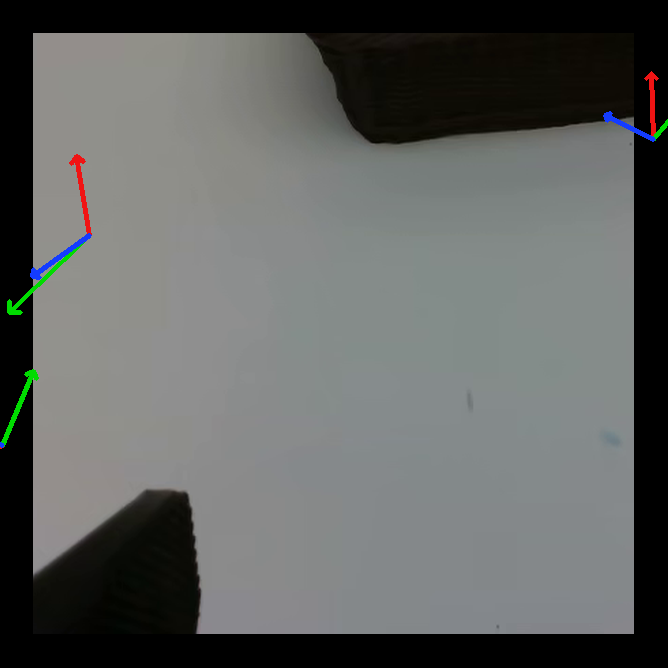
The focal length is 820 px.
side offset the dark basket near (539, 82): right 6.2cm
